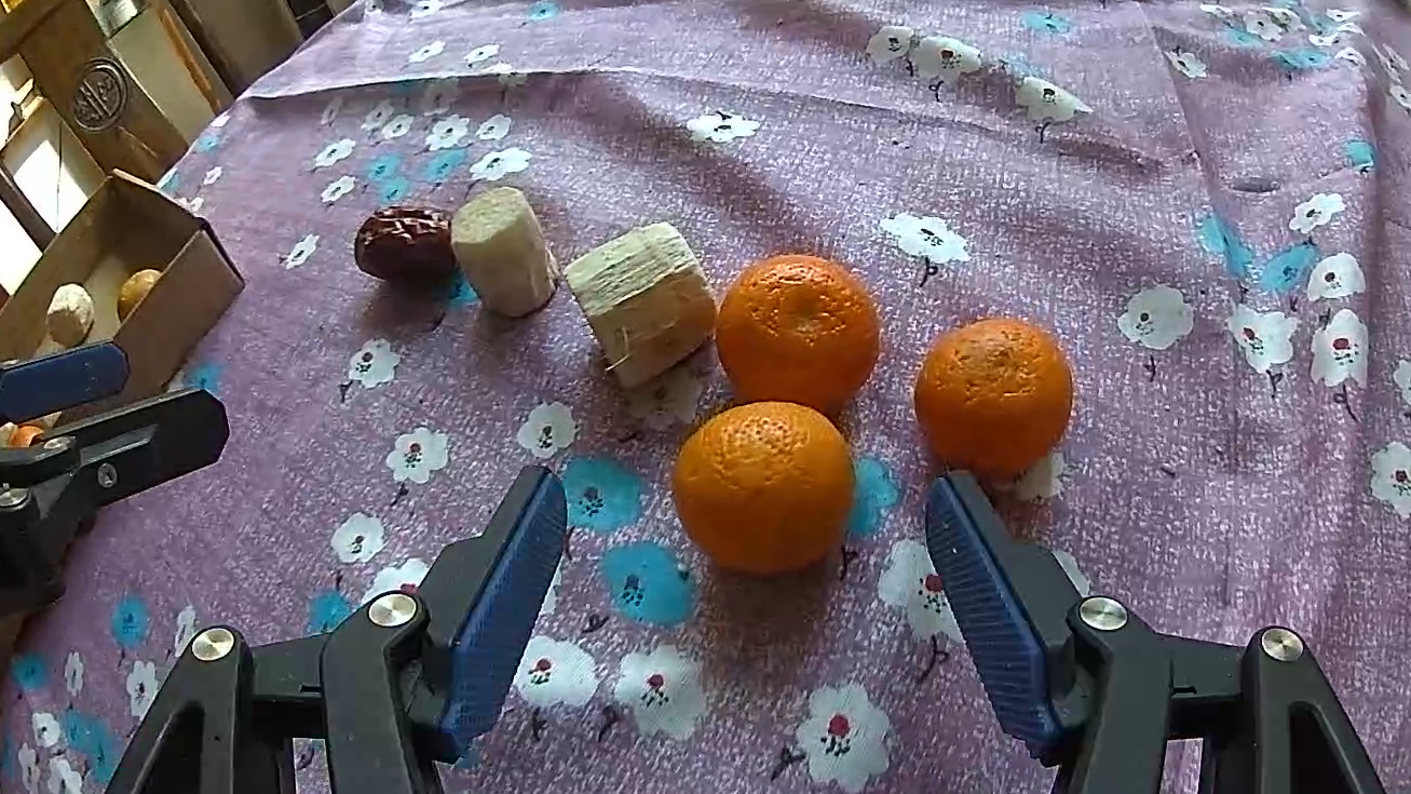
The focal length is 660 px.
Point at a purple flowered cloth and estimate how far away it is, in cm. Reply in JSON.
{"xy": [1313, 243], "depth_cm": 13.6}
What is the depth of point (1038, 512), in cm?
12.9
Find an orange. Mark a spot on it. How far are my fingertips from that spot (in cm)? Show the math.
Where the fingertips would meet: pixel (749, 487), depth: about 12.9 cm
Orange: pixel (767, 472), depth: about 11.6 cm
Forward = object depth - fingertip depth = 11.6 - 12.9 = -1.3 cm
Right of the fingertips: about 0.3 cm
Down from the fingertips: about -0.7 cm
Total distance = sqrt(forward^2 + right^2 + down^2) = sqrt((-1.3)^2 + 0.3^2 + (-0.7)^2) = 1.5 cm
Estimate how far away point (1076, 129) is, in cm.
19.7
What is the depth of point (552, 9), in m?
0.347
